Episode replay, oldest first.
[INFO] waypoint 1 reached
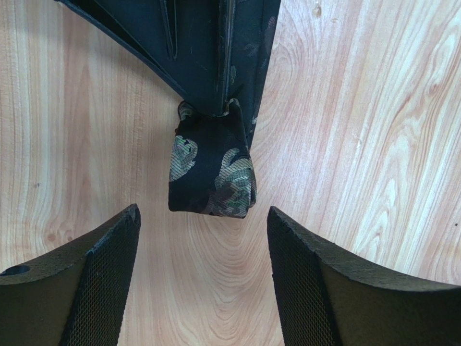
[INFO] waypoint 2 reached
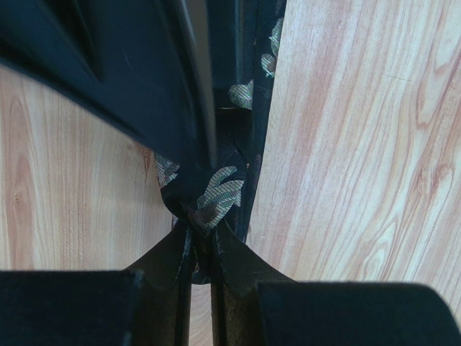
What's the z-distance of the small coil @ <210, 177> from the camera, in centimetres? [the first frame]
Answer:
12.8 cm
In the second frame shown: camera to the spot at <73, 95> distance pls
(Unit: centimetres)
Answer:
7.0 cm
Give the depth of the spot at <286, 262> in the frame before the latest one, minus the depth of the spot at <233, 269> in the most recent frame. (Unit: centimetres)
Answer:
3.7 cm
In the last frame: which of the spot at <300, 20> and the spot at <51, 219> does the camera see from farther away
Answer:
the spot at <51, 219>
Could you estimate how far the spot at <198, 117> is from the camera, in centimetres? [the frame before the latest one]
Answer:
14.6 cm
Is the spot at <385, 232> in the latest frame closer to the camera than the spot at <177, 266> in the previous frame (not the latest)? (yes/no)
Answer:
yes
